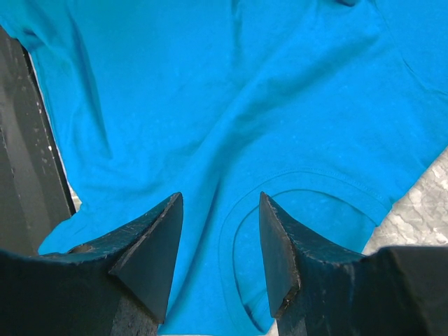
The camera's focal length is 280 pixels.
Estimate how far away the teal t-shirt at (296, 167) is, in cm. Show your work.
Real span ≈ 38.9 cm
Edges: (65, 167), (426, 167)
Span in the image = 426 - 65 = 361 px
Distance = focal length * real span / span in the image = 280 * 38.9 / 361 = 30.2 cm
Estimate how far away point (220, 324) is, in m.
0.282
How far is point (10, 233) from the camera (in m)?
0.349
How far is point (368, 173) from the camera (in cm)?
25.8
